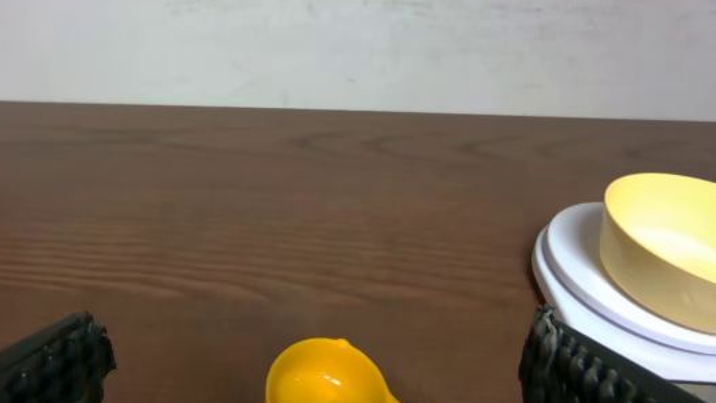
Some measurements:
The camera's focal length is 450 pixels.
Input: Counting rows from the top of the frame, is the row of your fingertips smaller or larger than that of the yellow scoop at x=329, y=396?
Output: The row number is smaller for the fingertips.
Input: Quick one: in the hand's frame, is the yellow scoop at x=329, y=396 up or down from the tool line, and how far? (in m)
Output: Shift 0.139 metres down.
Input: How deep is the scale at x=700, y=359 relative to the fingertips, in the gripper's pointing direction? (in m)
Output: Estimated 0.116 metres.
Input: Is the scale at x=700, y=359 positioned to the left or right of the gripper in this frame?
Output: right
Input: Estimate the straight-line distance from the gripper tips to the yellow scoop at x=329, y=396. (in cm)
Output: Estimated at 17.0 centimetres.
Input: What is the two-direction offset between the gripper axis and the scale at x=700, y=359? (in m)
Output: Move 0.223 metres right and 0.131 metres down.
